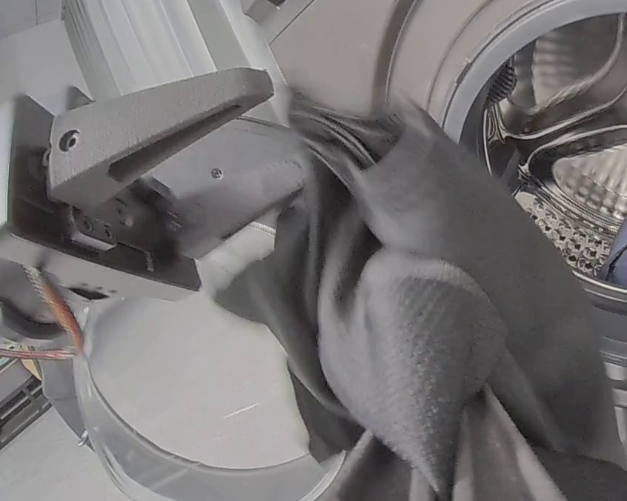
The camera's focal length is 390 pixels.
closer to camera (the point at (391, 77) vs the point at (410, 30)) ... the point at (410, 30)
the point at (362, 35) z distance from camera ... 29.1 centimeters
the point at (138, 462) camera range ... 44.1 centimeters
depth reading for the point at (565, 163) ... 51.4 centimeters
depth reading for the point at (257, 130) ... 33.0 centimeters
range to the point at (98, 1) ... 214.9 centimeters
